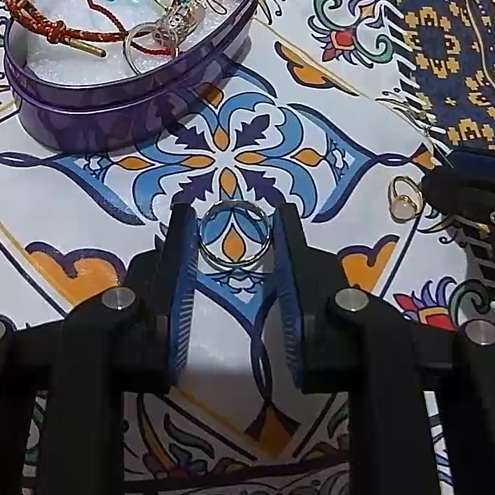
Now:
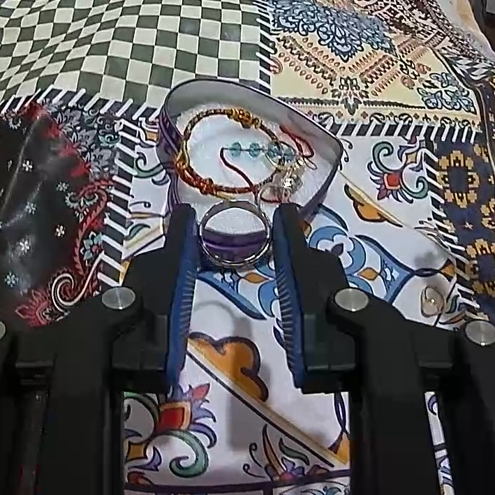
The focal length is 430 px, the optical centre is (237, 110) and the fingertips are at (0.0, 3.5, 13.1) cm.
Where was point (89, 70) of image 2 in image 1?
out of view
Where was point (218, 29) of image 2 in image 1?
out of view
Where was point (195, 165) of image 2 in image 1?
[44, 6]
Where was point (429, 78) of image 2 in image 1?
out of view
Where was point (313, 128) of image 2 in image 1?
out of view
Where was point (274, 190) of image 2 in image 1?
[158, 36]
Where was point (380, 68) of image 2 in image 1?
out of view
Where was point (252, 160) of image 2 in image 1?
[133, 4]
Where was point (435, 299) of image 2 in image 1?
[409, 197]
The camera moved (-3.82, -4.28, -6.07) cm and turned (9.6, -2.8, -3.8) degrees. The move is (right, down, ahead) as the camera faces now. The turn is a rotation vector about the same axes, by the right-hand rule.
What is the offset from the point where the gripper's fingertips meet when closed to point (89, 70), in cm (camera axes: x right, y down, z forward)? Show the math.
Match in image 1: out of view, so can't triangulate
Depth ~ 25.5 cm
Right of the camera ~ -9.2 cm
Down from the camera ~ -2.4 cm
Offset = (right, down, depth) - fingertips = (-9.2, -2.4, 25.5) - (0.0, 3.5, 13.1) = (-9.2, -5.9, 12.4) cm
Would the fingertips close on that exact spot? no
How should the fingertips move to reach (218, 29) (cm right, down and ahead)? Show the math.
Match in image 1: out of view, so can't triangulate
Depth ~ 30.2 cm
Right of the camera = (x - centre x) * depth / focal length = (218 - 237) * 30.2 / 430 = -1.3 cm
Down from the camera = (y - centre y) * depth / focal length = (29 - 110) * 30.2 / 430 = -5.7 cm
Offset = (right, down, depth) - fingertips = (-1.3, -5.7, 30.2) - (0.0, 3.5, 13.1) = (-1.3, -9.2, 17.1) cm
Would the fingertips close on that exact spot? no
